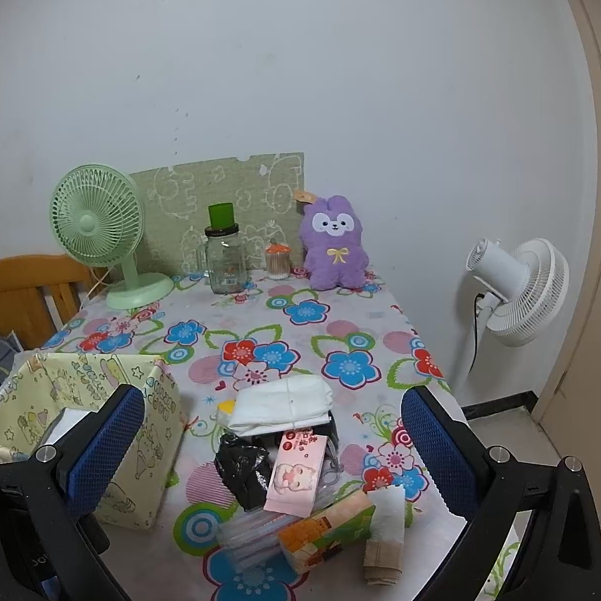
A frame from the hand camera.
Is it a mistake to think the purple plush rabbit is smaller in real life than the pink packet at [301, 450]? Format: JSON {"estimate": "yes"}
If a depth map placed the pink packet at [301, 450] at the distance where the purple plush rabbit really is, would the mapped distance for the pink packet at [301, 450] be too low or too high? Format: JSON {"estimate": "too high"}
With only a small cloth at hand, which would be harder to cover completely, the purple plush rabbit or the white cloth at [296, 400]? Format: JSON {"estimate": "the purple plush rabbit"}
Should the photographer's focus distance for the pink packet at [301, 450] be set farther or nearer compared with that for the purple plush rabbit? Format: JSON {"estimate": "nearer"}
